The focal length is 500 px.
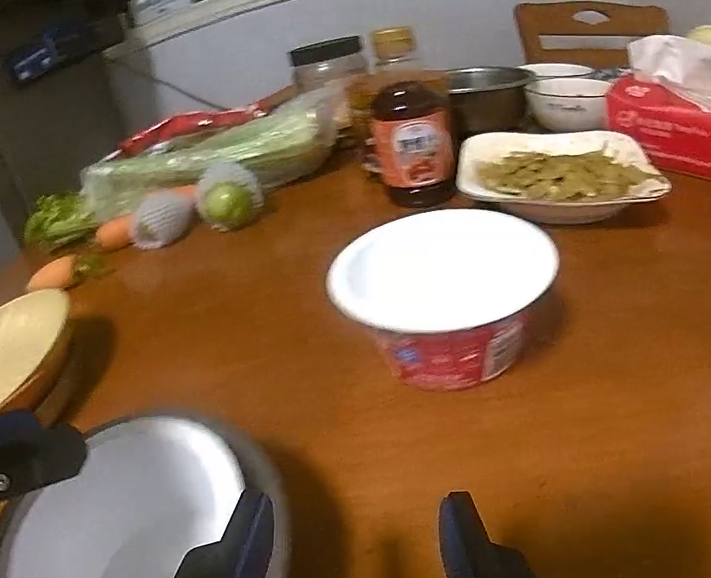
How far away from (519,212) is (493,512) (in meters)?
0.24

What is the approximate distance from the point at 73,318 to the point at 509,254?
37.1cm

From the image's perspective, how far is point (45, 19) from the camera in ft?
3.27

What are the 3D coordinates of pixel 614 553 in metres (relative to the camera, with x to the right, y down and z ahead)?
(0.097, 0.094, 0.148)

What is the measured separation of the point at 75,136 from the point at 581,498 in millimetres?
1385

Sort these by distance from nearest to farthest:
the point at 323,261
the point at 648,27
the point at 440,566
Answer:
the point at 440,566
the point at 323,261
the point at 648,27

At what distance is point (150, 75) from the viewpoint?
1351mm

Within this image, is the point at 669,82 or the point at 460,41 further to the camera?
the point at 460,41

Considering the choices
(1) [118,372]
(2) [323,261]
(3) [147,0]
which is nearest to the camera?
(1) [118,372]

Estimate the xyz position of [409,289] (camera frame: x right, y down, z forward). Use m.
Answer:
(0.027, 0.000, 0.257)

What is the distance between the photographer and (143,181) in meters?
0.51

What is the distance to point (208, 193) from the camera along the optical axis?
44.2 cm

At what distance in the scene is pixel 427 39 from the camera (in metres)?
1.31

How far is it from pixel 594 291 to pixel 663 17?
1187 millimetres

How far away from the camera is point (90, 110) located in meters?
1.23

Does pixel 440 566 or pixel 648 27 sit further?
pixel 648 27

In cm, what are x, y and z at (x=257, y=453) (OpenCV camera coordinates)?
(-3.6, 5.8, 17.2)

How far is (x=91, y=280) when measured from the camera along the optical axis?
46.2 cm

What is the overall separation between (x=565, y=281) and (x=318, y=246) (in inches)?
7.55

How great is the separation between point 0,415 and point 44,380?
0.415 ft

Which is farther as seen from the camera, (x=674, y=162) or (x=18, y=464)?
(x=674, y=162)

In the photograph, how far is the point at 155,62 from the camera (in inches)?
52.37

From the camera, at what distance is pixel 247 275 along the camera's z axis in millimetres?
385
